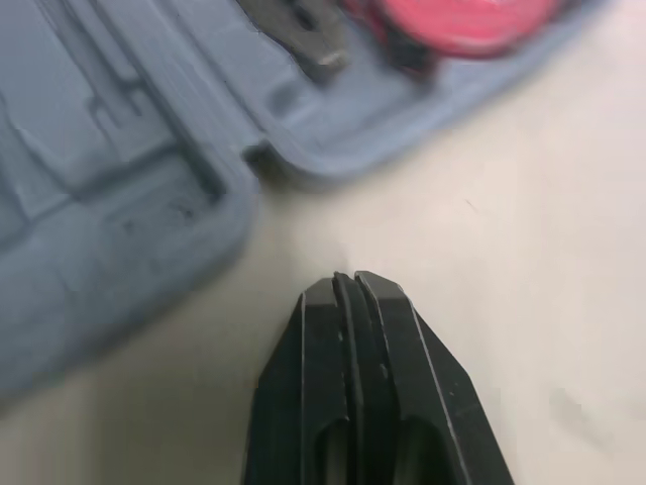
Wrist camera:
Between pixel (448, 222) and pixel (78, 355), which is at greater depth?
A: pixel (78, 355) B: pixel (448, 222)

B: pixel (448, 222)

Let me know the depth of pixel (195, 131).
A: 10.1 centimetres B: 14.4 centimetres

A: 10.1 centimetres

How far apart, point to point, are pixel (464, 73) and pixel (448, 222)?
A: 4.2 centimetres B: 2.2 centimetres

A: 4.2 centimetres

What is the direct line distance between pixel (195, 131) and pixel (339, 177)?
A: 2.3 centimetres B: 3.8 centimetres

B: 3.8 centimetres

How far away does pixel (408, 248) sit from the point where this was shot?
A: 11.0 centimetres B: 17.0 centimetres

A: 11.0 centimetres

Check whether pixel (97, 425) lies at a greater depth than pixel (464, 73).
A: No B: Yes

A: No

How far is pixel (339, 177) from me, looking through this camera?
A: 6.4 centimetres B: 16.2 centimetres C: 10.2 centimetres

C: 10.2 centimetres

